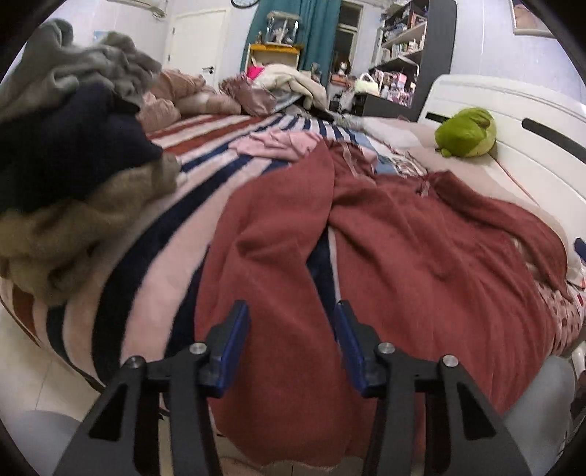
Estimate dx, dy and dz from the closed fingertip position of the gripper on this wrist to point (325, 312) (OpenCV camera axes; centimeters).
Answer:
(2.3, 0.9, 1.4)

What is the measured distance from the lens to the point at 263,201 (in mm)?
220

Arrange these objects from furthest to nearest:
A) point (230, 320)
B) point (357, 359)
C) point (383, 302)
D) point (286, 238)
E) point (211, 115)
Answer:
point (211, 115), point (286, 238), point (383, 302), point (230, 320), point (357, 359)

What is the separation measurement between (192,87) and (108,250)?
943mm

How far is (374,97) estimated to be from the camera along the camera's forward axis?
1202mm

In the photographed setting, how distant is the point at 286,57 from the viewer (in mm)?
2023

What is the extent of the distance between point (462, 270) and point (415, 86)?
1.63 metres

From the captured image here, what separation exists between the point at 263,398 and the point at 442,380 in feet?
0.27

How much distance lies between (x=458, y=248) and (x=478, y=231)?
4.12 inches

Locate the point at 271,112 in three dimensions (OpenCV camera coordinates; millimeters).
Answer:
(-103, -698, 1017)

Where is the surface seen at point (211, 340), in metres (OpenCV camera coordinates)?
(-0.032, 0.038, 0.081)

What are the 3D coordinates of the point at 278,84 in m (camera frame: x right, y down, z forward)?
(-0.107, -1.277, 1.424)

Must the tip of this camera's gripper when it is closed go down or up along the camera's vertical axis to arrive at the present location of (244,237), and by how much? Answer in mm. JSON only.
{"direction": "up", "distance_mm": 42}

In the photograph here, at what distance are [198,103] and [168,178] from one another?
33.33 inches

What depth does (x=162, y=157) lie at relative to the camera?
8.14 inches

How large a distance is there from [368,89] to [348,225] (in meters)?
2.03

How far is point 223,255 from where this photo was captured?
15.6 centimetres

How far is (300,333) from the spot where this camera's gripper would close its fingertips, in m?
0.02

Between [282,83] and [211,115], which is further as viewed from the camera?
[282,83]

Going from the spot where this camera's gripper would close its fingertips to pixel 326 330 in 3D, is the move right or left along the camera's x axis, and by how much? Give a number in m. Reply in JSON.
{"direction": "right", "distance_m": 0.020}

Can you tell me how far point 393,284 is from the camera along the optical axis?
0.525ft

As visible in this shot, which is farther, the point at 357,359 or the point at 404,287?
the point at 404,287

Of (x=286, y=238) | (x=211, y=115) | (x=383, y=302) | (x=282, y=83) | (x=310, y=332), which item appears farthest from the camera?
(x=282, y=83)

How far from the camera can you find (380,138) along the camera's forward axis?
902 mm

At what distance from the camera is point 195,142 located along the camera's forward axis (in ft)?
1.47

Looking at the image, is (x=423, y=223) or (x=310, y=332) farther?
(x=423, y=223)

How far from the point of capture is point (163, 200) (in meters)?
0.22
